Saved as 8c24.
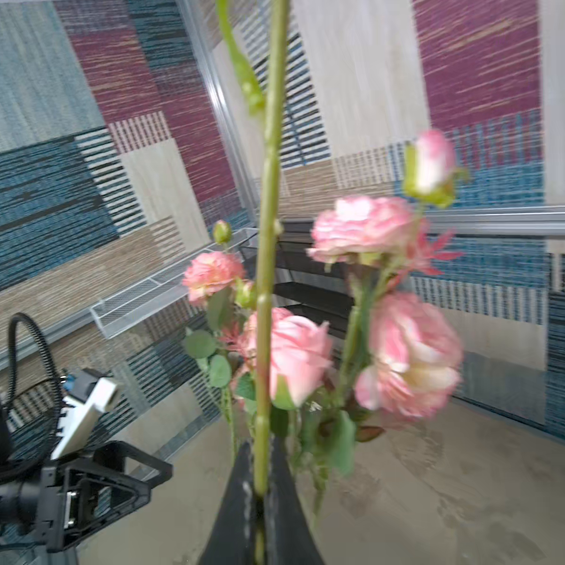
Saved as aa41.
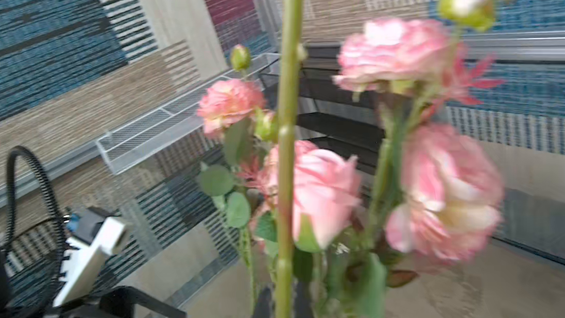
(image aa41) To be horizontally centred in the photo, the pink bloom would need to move left.
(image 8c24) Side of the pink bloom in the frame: right.
